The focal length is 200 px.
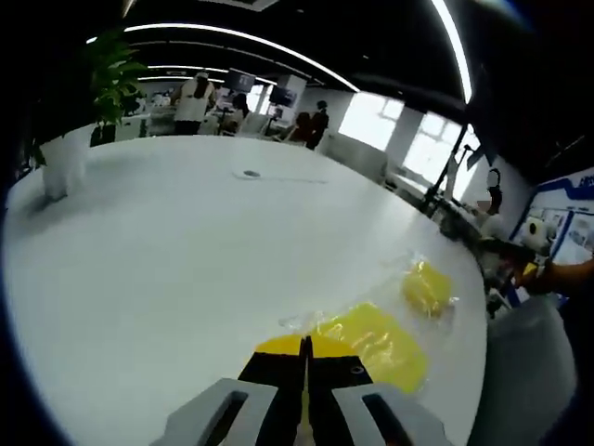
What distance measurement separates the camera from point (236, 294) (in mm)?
164

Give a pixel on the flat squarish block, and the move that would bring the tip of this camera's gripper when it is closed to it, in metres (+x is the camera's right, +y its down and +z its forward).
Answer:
(376,339), offset (0.051, 0.018, -0.005)

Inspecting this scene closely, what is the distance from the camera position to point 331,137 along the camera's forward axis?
3.621ft

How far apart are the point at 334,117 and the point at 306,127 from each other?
2.917 meters

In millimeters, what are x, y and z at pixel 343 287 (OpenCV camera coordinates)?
(42, 53, 218)

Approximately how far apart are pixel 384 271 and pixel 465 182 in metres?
4.278

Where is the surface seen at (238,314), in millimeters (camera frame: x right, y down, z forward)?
(-56, 61, 148)

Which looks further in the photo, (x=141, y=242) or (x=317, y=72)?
(x=317, y=72)

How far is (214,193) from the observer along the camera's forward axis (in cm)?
29.8

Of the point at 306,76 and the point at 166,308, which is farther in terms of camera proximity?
the point at 306,76

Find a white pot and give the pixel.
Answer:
(65,163)

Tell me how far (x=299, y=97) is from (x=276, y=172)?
595.0cm

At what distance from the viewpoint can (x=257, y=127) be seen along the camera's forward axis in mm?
2247

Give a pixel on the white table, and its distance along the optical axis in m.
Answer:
(167, 269), 0.152 m

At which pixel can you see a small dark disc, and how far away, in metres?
(249, 174), 0.425 metres

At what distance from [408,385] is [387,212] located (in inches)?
20.02

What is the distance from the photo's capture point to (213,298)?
0.150m

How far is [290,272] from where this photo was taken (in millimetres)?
211

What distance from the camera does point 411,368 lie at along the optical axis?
0.105 meters

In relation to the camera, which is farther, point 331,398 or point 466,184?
point 466,184

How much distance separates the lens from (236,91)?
220.4 centimetres
